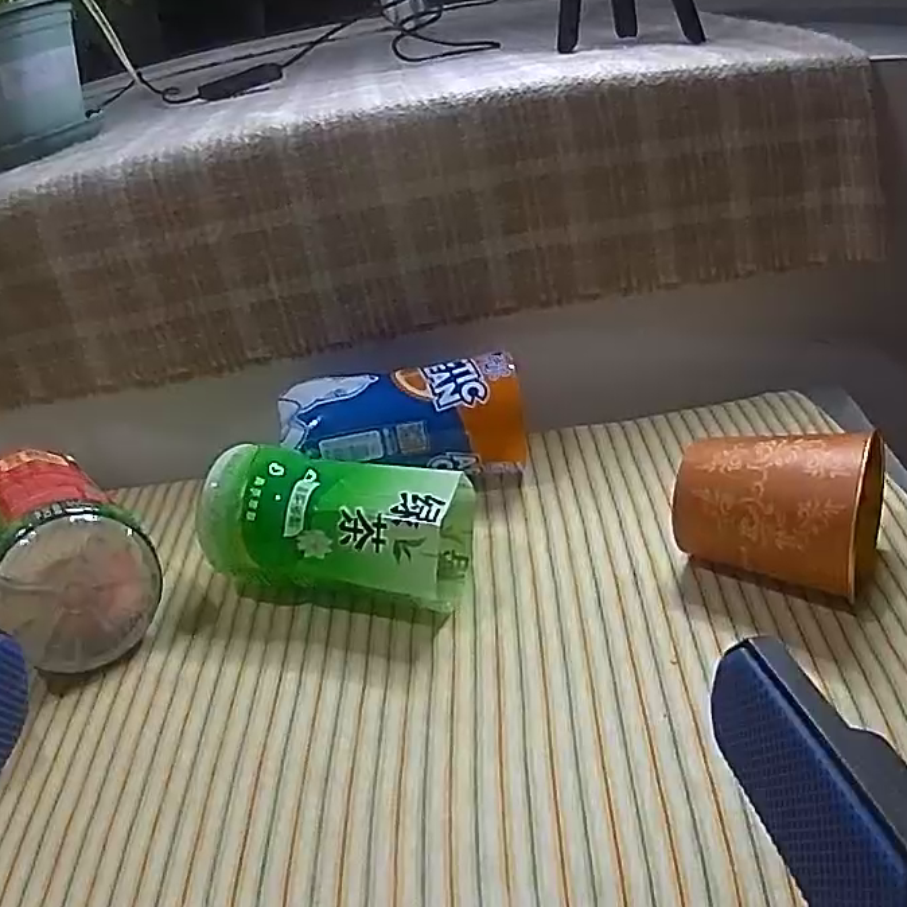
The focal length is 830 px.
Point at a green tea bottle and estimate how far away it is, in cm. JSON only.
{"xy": [285, 521], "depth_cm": 36.3}
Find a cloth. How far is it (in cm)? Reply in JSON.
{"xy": [368, 198], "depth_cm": 44.4}
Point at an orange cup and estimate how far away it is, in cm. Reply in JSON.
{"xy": [786, 509], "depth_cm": 30.0}
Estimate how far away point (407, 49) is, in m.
0.662
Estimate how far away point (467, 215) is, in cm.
45.0
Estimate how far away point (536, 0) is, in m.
1.095
